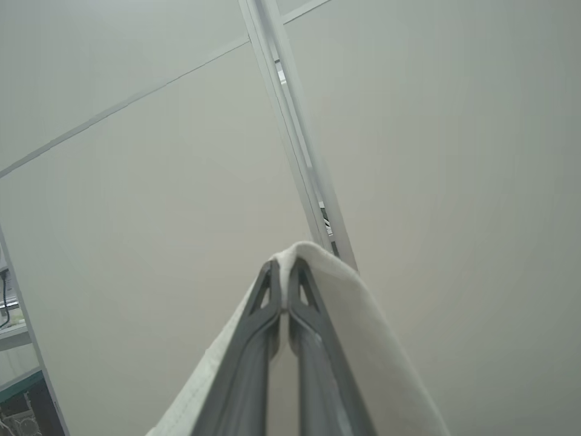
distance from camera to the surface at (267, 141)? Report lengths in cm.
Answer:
About 60.2 cm from the camera.
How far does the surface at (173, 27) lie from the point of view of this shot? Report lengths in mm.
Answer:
599 mm from the camera.
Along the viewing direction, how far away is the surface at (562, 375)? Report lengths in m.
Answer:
About 0.557 m.
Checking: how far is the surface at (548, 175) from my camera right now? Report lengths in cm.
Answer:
Its depth is about 53.3 cm.
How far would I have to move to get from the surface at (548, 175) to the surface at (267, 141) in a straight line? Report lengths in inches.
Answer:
About 20.3 in apart.
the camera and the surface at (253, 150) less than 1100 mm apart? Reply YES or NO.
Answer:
YES
